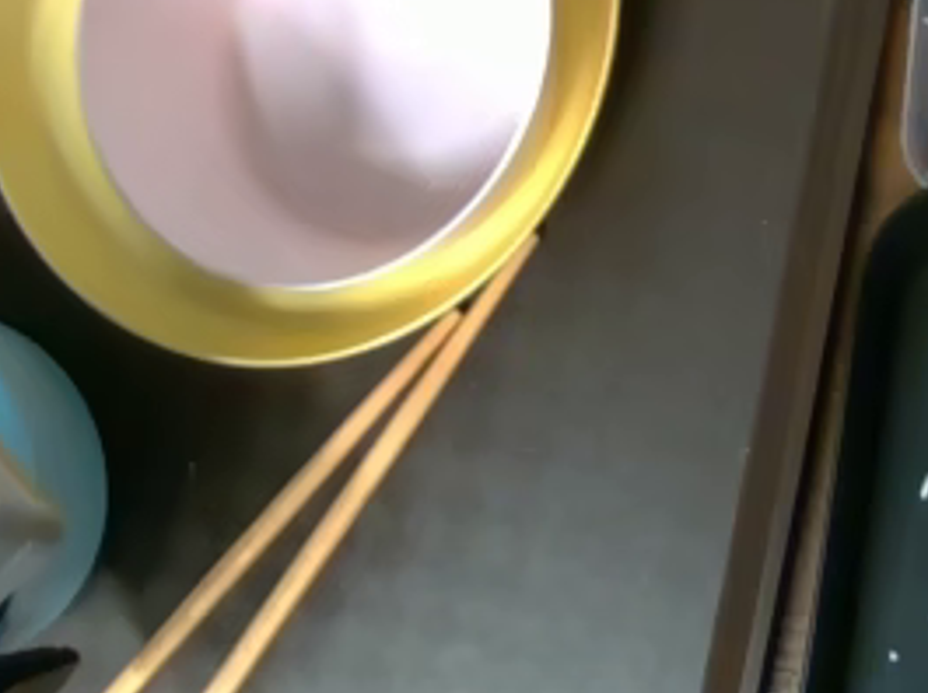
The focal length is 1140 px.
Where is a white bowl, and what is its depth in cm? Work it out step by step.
Location: (316, 8)
Edges: (82, 59), (548, 59)
Apparent size = 548 - 82 = 466 px
Physical size ≈ 11.8 cm
Depth = focal length × physical size / apparent size = 1140 × 11.8 / 466 = 28.9 cm
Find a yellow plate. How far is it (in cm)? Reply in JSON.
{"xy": [215, 320], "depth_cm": 30.9}
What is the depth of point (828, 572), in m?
0.281
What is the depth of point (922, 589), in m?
0.287
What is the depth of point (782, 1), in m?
0.288
